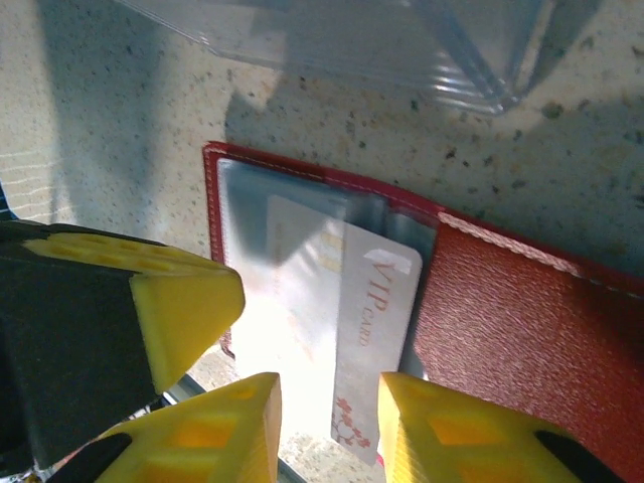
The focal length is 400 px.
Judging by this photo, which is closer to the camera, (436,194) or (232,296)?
(436,194)

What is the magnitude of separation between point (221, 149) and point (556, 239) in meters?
0.12

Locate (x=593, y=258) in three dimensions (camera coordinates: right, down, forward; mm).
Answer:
(57, 3, 82)

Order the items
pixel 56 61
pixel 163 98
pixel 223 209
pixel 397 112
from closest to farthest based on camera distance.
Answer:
1. pixel 397 112
2. pixel 223 209
3. pixel 163 98
4. pixel 56 61

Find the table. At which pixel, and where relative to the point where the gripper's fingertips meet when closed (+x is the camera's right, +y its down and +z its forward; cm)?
[122, 121], offset (-10.6, -9.9, 11.1)

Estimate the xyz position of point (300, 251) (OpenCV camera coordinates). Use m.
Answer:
(-0.007, 0.002, 0.124)

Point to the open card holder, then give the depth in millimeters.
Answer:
(523, 322), 89 millimeters

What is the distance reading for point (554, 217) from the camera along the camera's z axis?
8.4cm

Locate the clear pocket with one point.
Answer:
(247, 201)

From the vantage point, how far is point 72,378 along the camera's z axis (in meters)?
0.10

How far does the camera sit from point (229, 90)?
0.461 ft

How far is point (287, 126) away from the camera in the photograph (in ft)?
0.42

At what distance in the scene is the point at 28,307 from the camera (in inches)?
3.73

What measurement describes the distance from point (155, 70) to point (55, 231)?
0.08 metres

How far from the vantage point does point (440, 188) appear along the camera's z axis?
0.10m

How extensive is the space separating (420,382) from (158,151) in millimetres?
164

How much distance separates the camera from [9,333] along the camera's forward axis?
94 mm

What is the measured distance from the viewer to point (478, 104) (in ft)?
0.28

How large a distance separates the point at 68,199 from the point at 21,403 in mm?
259

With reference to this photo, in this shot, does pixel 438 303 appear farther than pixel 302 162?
No
